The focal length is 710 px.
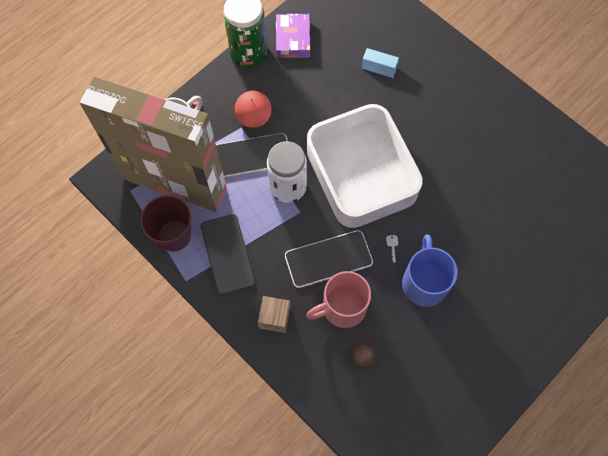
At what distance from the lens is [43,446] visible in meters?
2.006

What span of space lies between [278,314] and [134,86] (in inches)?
55.54

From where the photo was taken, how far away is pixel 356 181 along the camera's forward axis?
1.412m

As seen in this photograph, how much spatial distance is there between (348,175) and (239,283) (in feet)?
1.005

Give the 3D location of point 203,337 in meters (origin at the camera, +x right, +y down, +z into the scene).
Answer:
(-0.299, 0.326, 2.113)

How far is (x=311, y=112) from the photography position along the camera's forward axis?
4.822 feet

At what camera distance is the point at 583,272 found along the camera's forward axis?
1349mm

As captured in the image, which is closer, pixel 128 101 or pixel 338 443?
pixel 128 101

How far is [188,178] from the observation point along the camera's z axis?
1.277 metres

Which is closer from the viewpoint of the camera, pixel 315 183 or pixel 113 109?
pixel 113 109

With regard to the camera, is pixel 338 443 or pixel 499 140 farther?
pixel 499 140

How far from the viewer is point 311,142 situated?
1426mm

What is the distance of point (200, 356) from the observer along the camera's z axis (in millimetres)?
2093

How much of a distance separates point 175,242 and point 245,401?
894 millimetres

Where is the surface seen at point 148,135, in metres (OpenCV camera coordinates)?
(-0.253, -0.150, 1.159)

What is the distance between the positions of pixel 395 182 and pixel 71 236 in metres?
1.226

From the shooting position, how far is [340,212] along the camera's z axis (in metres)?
1.336

